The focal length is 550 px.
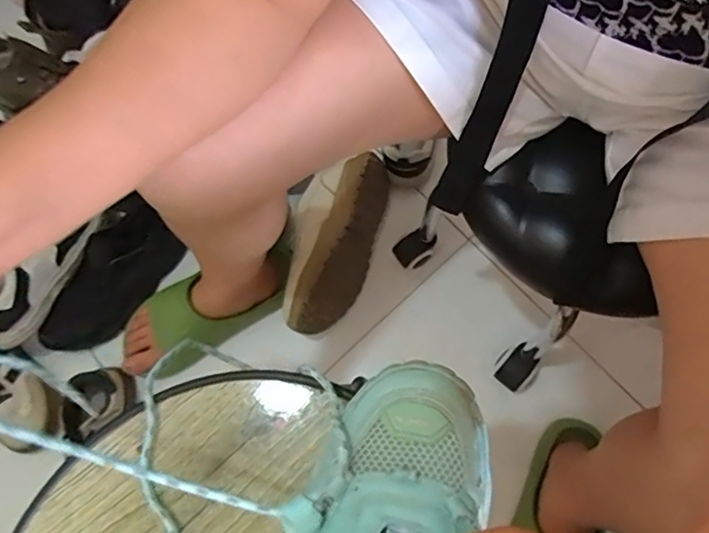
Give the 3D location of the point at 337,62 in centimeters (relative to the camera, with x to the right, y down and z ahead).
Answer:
(-1.2, -14.5, 38.4)

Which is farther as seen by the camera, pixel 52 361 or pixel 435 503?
pixel 52 361

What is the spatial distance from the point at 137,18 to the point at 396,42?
181 millimetres

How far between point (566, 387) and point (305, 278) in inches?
14.65

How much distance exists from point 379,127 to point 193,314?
0.426 metres

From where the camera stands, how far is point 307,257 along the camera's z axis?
0.726 meters

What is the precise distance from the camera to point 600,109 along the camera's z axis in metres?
0.425

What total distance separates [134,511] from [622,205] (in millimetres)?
400

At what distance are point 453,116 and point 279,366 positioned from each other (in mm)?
464

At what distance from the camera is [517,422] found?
2.375 ft

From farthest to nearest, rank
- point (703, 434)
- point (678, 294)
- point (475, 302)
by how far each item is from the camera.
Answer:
1. point (475, 302)
2. point (678, 294)
3. point (703, 434)

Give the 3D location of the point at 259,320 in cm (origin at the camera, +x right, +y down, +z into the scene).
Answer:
(-13.2, 7.4, 80.0)

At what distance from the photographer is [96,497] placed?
1.156ft

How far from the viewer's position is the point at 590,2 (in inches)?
13.79

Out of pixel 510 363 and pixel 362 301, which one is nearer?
pixel 510 363

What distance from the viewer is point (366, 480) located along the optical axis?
0.925 ft

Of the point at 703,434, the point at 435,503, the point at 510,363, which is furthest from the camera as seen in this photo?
the point at 510,363

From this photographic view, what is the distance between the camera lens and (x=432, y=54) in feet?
1.332

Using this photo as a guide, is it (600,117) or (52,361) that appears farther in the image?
(52,361)

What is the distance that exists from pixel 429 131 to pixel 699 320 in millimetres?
259

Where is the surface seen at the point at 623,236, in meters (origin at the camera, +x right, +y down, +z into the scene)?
(0.213, -0.024, 0.416)

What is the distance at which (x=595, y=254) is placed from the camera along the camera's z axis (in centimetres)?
45.5

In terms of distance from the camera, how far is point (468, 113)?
43.6 centimetres
